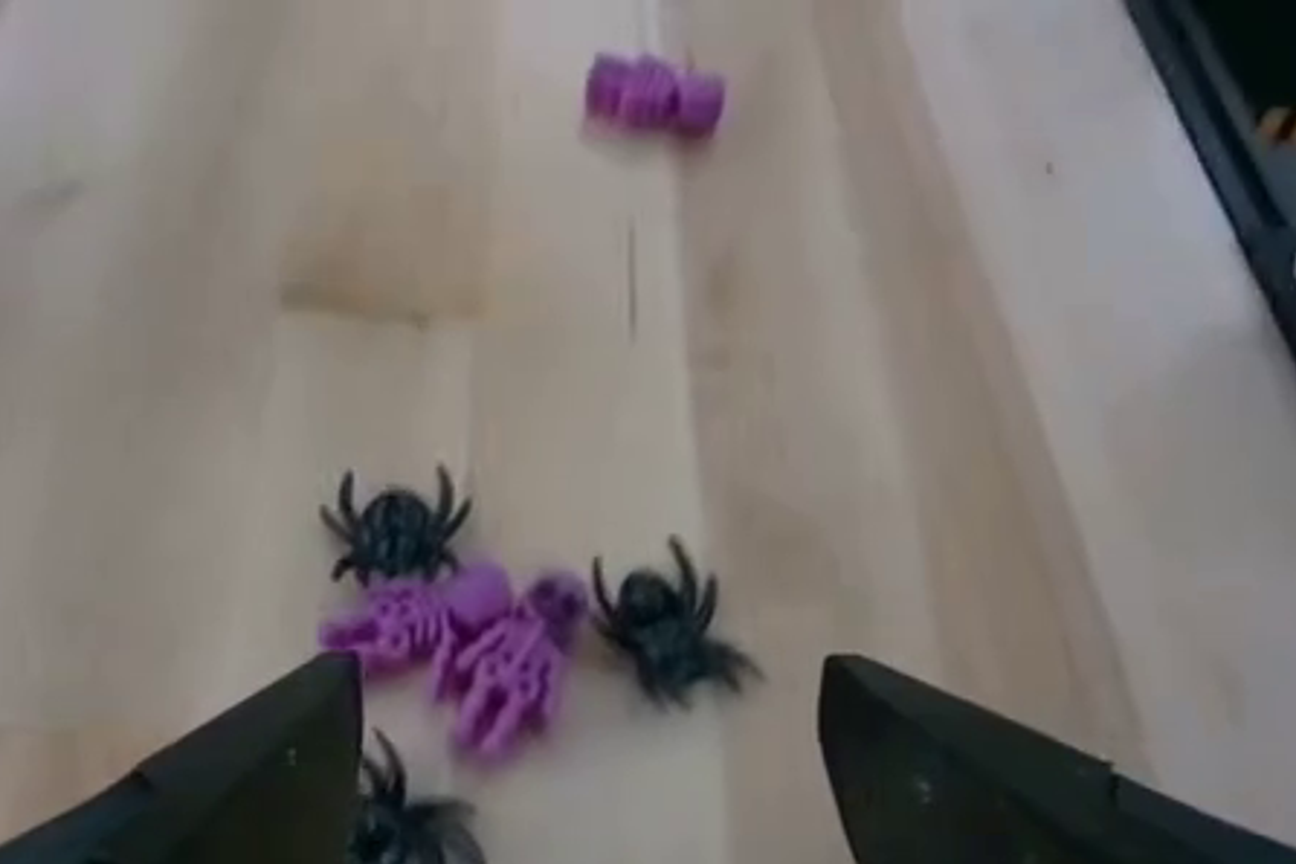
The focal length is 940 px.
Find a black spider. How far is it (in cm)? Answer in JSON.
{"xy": [659, 619], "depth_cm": 16.7}
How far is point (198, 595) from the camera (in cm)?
16.9
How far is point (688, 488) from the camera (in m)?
0.19
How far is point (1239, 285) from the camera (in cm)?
22.1
